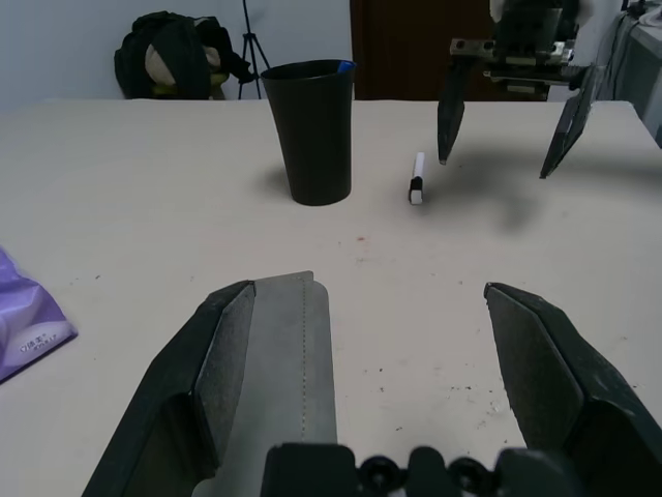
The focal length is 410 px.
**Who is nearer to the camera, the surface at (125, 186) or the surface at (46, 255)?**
the surface at (46, 255)

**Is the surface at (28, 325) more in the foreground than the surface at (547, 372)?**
no

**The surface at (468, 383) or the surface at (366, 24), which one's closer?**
the surface at (468, 383)

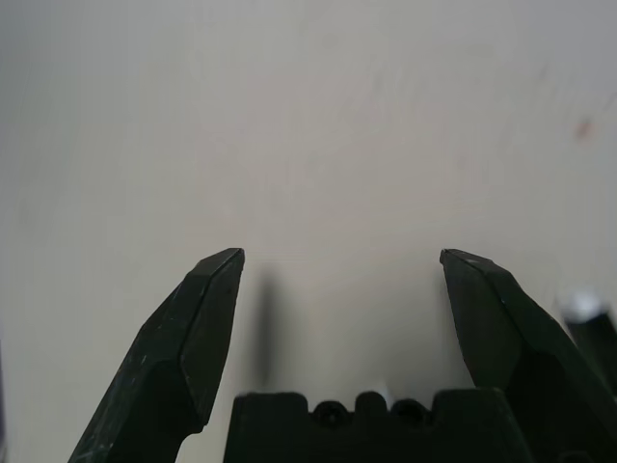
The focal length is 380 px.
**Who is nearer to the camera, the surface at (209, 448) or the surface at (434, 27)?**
the surface at (209, 448)

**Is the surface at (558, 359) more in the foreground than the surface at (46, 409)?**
yes

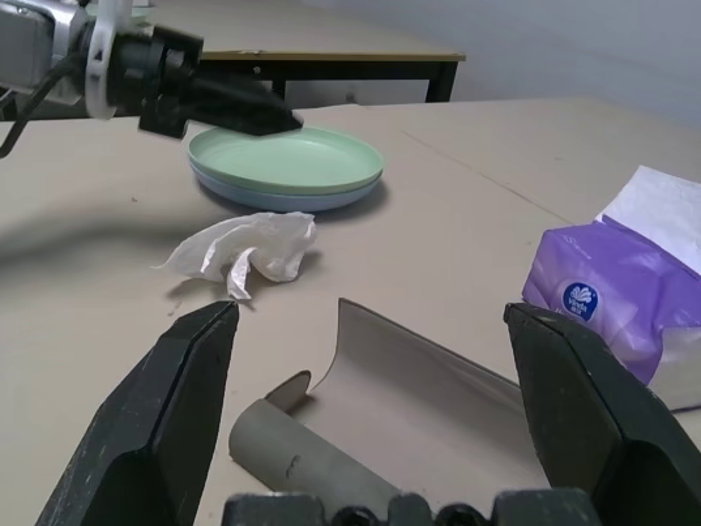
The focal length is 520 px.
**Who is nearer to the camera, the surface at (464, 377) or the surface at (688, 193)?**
the surface at (464, 377)

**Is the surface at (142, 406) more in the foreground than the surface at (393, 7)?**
yes

